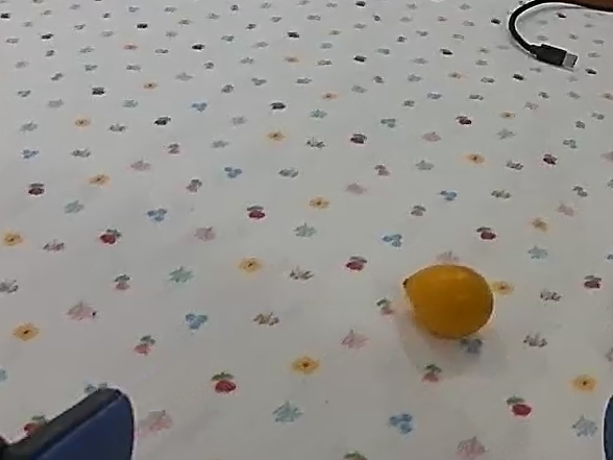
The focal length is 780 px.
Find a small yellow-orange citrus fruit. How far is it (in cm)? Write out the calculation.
Pixel: (450, 300)
Opposite edges: (406, 302), (494, 302)
Span in the image = 494 - 406 = 88 px
Physical span ≈ 2.7 cm
Distance from the camera = focal length * physical span / span in the image = 780 * 2.7 / 88 = 23.9 cm
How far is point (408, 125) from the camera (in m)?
0.35
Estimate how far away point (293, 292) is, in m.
0.25
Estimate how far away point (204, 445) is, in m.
0.20
